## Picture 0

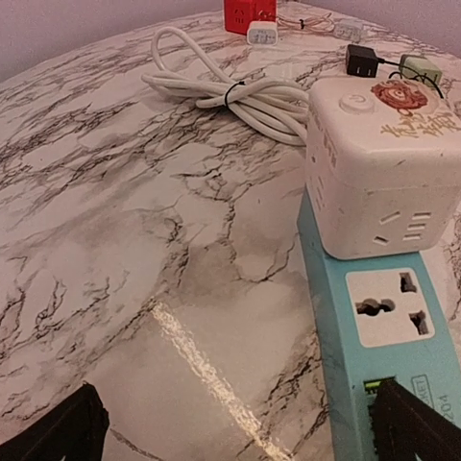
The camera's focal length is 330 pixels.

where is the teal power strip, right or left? right
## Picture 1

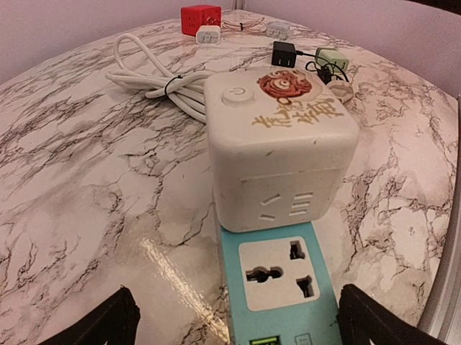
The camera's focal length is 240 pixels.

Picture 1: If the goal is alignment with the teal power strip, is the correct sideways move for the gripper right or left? right
